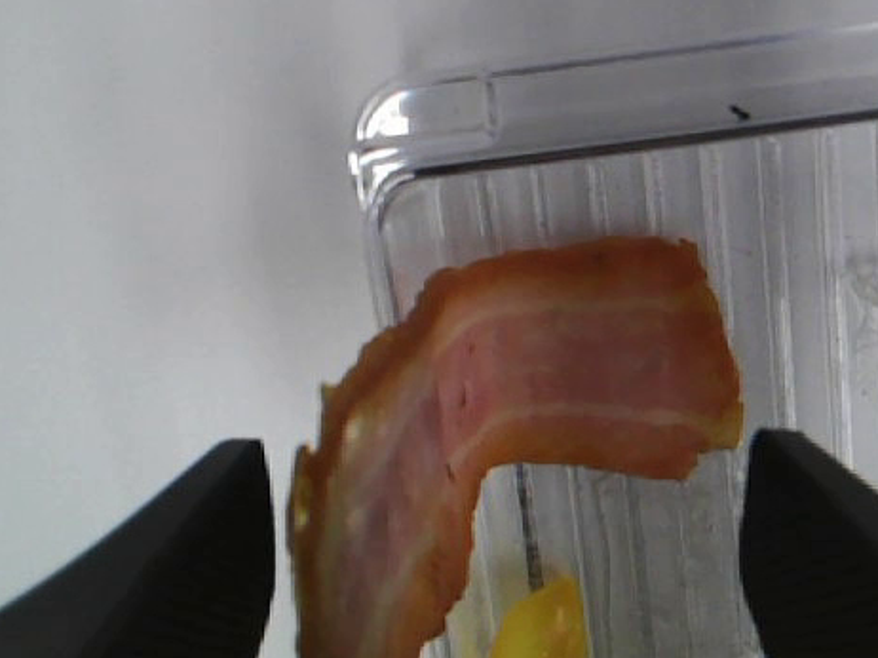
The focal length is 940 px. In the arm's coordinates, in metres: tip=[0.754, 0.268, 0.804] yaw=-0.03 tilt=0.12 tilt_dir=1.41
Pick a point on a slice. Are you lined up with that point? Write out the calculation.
Slice: pixel (576, 354)
Where the gripper would land: (493, 347)
Gap right in the image ≈ 0.017 m
Gap up in the image ≈ -0.003 m
Image right, in the arm's axes = (cos(yaw), sin(yaw)) = (cos(-0.03), sin(-0.03)) = (1.000, -0.030)
Image up, in the arm's axes = (-sin(yaw), cos(yaw)) = (0.030, 1.000)
Move = gap right × image right + gap up × image up = 0.017 × (1.000, -0.030) + (-0.003) × (0.030, 1.000) = (0.017, -0.004) m
Target = tip + move = (0.754, 0.268) + (0.017, -0.004) = (0.771, 0.264) m
Length of the move = √(0.017² + (-0.004)²) = 0.017 m
Lined up (within 0.02 m)? 0.017 < 0.02, so yes
